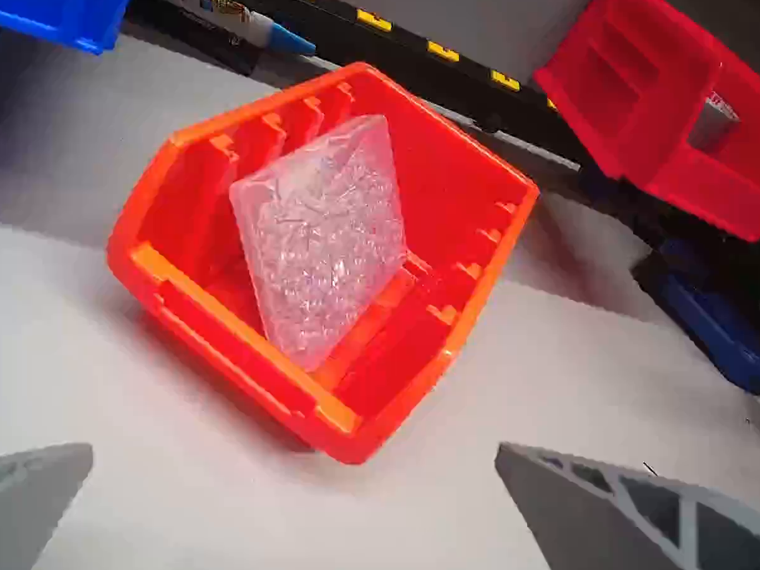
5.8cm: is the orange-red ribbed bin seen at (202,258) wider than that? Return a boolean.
True
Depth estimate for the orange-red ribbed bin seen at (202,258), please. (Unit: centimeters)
23.0
